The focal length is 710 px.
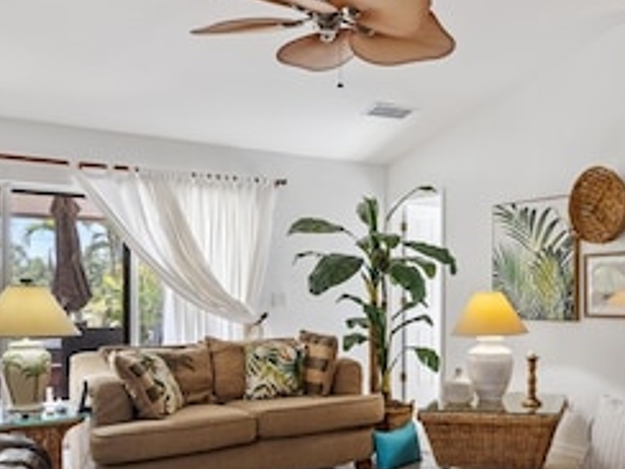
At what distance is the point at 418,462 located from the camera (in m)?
4.85

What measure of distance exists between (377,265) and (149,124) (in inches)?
79.3

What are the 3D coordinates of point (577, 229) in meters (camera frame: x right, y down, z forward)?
(1.84, -0.04, 4.63)

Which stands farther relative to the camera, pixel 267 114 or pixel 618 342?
pixel 267 114

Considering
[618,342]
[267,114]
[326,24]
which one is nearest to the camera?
[326,24]

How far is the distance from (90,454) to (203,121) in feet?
8.64

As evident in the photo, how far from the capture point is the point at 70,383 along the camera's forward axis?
513 centimetres

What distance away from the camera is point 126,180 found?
231 inches

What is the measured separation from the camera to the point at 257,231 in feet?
20.4

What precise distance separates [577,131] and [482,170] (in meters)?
0.97

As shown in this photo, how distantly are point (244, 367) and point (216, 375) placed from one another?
0.19m

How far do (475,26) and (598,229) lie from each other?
5.02 ft

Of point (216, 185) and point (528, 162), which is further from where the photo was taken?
point (216, 185)

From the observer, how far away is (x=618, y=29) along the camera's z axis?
456 cm

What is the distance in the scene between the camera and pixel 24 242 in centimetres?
575

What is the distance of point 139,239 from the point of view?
5.83 m

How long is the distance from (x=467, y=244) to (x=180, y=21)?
2750 mm

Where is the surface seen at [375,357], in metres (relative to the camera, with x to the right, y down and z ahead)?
(0.49, 0.91, 5.20)

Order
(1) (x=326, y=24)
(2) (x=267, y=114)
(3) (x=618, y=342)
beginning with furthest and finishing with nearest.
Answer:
(2) (x=267, y=114) → (3) (x=618, y=342) → (1) (x=326, y=24)

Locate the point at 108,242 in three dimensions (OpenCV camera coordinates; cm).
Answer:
(-148, 8, 600)

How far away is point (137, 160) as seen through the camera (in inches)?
234

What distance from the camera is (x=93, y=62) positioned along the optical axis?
4.77m
